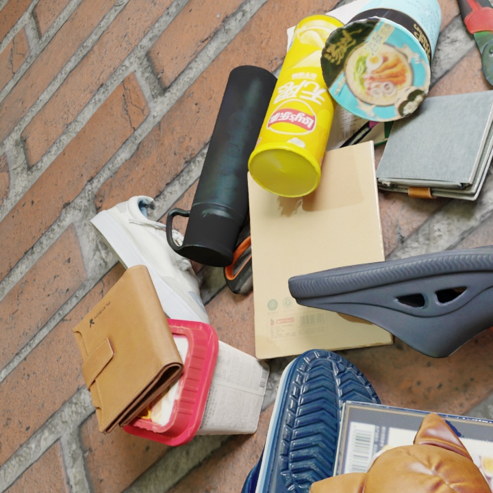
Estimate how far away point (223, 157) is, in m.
0.710
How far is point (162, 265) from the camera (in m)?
0.725
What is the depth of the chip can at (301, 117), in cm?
66.3
